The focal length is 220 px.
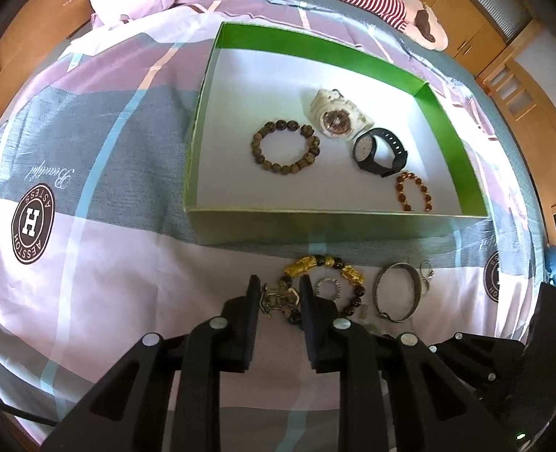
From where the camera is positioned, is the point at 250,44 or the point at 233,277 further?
the point at 250,44

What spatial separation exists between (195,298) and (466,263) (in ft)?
1.061

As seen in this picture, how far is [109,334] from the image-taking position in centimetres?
11.7

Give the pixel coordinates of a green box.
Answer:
(336,218)

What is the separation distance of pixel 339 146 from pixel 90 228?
0.243 m

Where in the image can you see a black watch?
[378,152]

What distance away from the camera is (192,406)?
4.2 centimetres

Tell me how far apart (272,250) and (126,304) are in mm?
119

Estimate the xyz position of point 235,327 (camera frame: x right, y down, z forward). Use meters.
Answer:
(-0.016, 0.039, 0.078)

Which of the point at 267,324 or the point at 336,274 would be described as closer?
the point at 267,324

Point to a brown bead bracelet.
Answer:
[285,147]

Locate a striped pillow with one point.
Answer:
(369, 4)

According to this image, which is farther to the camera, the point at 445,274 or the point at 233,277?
the point at 445,274

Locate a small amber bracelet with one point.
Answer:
(414,190)

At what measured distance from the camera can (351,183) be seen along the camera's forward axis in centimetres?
20.3

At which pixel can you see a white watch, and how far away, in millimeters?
(337,115), 192 millimeters

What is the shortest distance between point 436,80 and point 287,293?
0.658 metres

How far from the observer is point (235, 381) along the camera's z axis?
130 millimetres

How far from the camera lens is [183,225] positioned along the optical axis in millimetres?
156

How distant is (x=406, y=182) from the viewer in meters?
0.225

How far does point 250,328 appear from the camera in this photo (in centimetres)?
8.0

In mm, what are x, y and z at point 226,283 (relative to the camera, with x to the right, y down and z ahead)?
(-36, 40, 151)

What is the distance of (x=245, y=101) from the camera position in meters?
0.202
